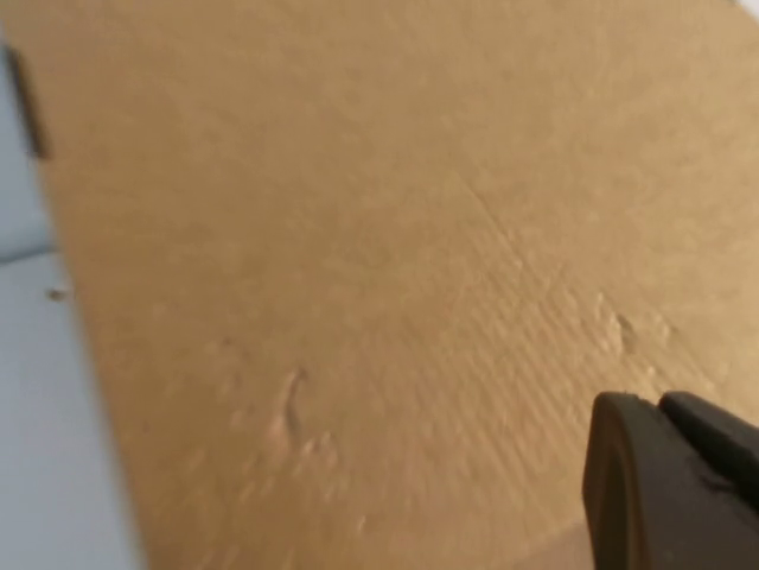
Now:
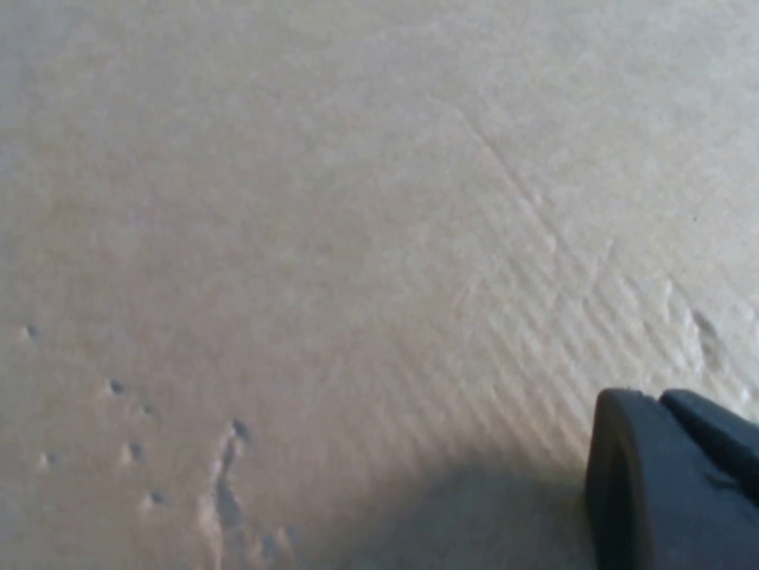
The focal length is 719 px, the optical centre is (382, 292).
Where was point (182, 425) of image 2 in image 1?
[264, 367]
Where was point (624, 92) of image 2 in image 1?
[579, 165]
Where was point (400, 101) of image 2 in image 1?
[417, 167]
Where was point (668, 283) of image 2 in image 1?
[600, 294]
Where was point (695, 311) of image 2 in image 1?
[618, 314]
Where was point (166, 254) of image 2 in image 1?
[256, 261]
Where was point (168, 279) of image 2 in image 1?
[257, 277]
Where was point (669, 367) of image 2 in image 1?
[597, 350]
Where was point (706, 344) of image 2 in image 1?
[624, 336]
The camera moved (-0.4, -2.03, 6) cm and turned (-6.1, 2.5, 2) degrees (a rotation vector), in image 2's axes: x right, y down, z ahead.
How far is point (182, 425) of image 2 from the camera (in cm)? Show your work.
Same point in image 1: (264, 367)
Lens distortion: small
With the camera's turn undone = (264, 367) rotated by (6.1, -2.5, -2) degrees = (234, 295)
Disparity in y = 295 − 425 = -130 px
Pixels from centre = 295 − 292 = 3 px
Depth = (focal length × move down − pixels from centre × move ahead) ÷ disparity = (719 × (-2.03) − 3 × 6) ÷ (-130) = (-1459.57 − 18) ÷ (-130) = -1477.57 ÷ (-130) = 11.4 cm
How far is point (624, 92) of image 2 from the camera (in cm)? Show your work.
Same point in image 1: (579, 165)
Lens distortion: small
With the camera's turn undone = (579, 165) rotated by (6.1, -2.5, -2) degrees = (544, 80)
Disparity in x = 544 − 624 = -80 px
Pixels from centre = 544 − 382 = 162 px
Depth = (focal length × move right − pixels from centre × move ahead) ÷ disparity = (719 × (-0.4) − 162 × 6) ÷ (-80) = (-287.6 − 972) ÷ (-80) = -1259.6 ÷ (-80) = 15.7 cm
